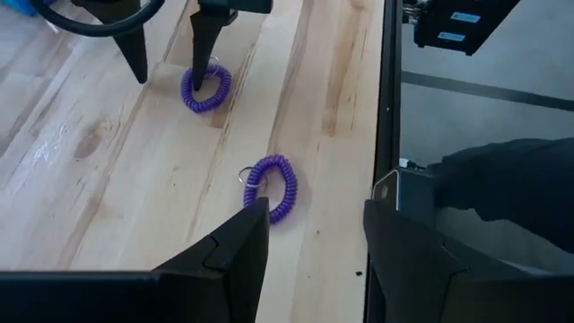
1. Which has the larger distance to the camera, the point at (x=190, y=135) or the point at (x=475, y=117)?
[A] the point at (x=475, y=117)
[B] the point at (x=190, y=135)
A
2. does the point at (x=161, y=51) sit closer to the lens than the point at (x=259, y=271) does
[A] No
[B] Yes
A
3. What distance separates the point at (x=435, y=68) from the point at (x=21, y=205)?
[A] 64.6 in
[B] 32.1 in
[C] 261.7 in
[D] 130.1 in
A
